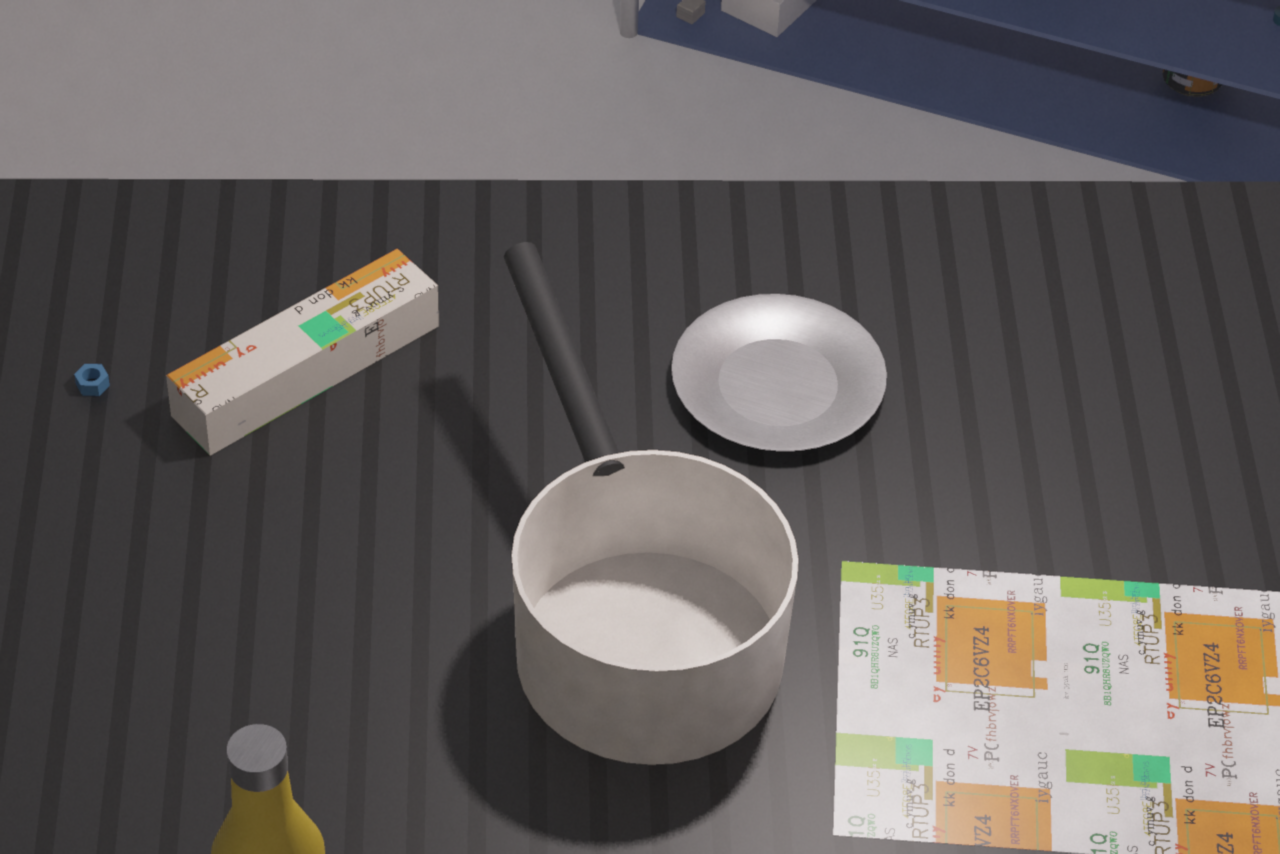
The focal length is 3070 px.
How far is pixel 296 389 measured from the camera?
201.5 centimetres

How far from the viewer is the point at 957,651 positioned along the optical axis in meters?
1.906

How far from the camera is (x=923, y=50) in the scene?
335.4 cm

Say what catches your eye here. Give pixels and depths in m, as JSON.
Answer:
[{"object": "plate", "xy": [779, 372], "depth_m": 2.056}, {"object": "nut", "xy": [92, 374], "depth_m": 2.036}]

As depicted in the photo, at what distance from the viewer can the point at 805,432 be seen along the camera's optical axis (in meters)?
2.011

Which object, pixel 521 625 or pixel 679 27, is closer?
pixel 521 625

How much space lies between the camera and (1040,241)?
215.3cm

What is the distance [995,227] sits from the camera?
7.091 feet

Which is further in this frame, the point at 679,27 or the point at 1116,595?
the point at 679,27

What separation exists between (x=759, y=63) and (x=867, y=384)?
1.345 m

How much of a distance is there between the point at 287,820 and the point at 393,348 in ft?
1.757

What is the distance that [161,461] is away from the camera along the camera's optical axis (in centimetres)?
199.2

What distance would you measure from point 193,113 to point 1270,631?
1659 mm

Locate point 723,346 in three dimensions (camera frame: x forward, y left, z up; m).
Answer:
(2.066, -0.056, 0.054)

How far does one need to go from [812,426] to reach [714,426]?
0.214 ft

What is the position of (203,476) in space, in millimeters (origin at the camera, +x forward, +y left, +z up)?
(1984, 282, -32)

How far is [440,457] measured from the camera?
6.566ft
